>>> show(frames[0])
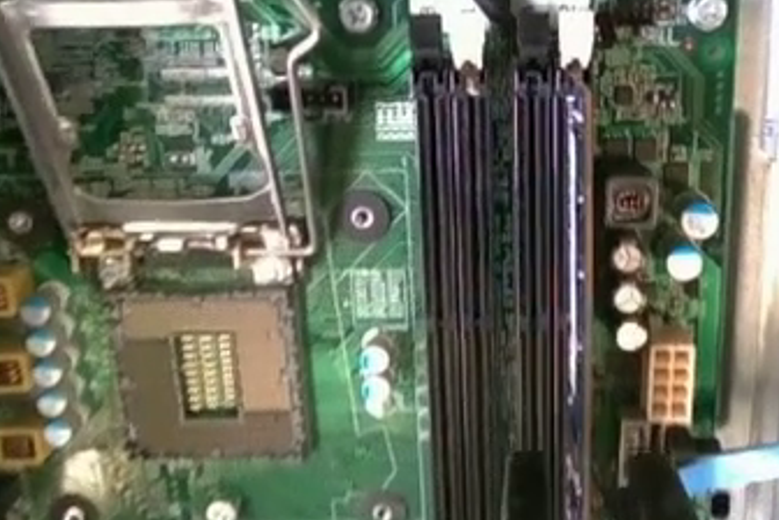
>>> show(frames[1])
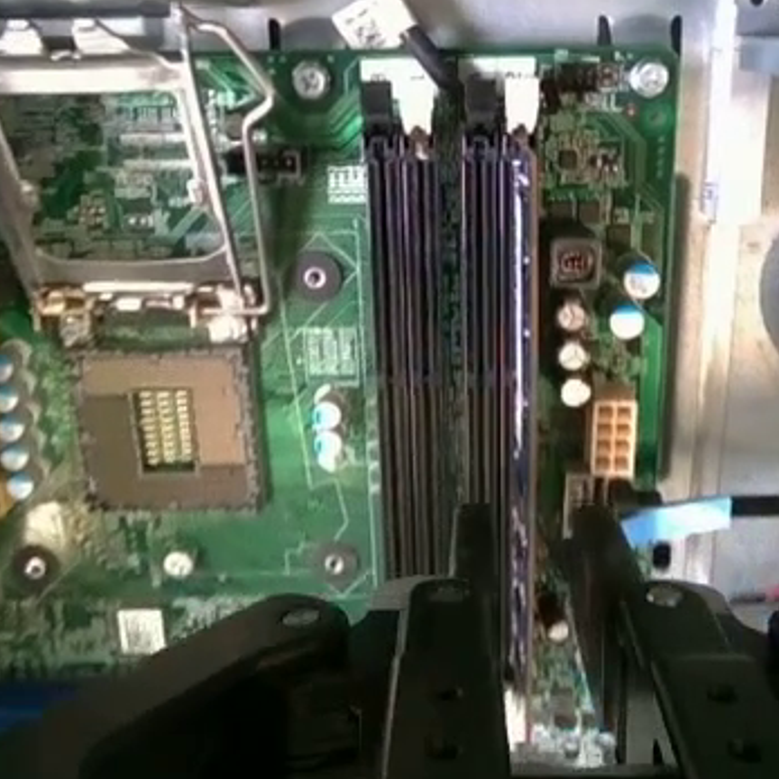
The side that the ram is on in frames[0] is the right.
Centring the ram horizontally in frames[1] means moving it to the left.
